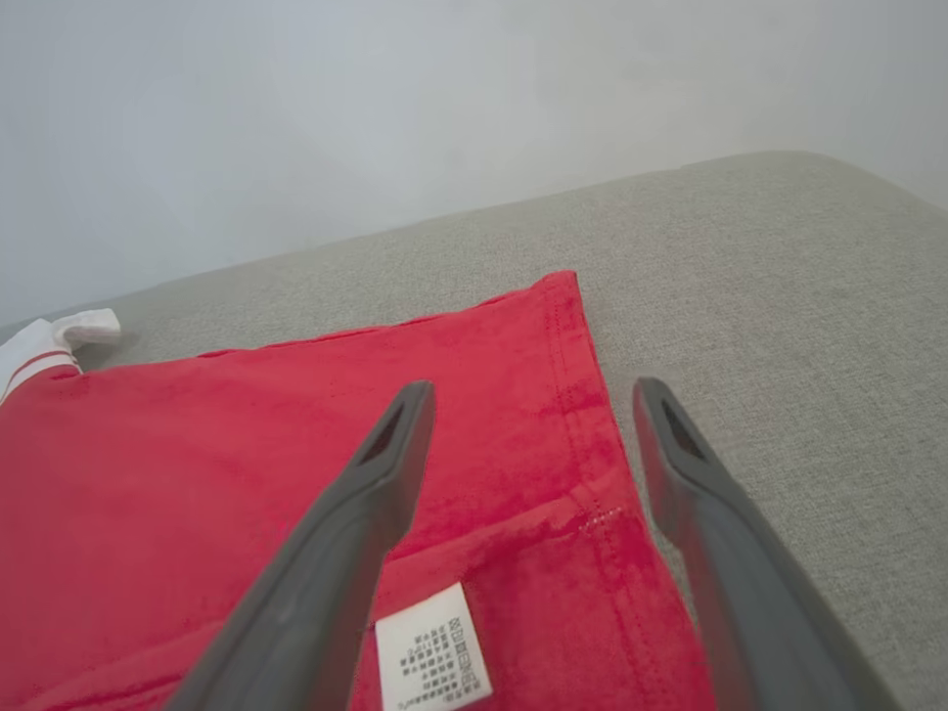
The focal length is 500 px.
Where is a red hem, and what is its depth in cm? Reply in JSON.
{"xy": [592, 454], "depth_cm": 16.9}
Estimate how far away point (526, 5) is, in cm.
47.4
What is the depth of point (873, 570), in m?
0.13
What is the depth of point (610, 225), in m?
0.30
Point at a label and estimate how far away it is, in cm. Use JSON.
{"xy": [432, 656], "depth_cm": 12.3}
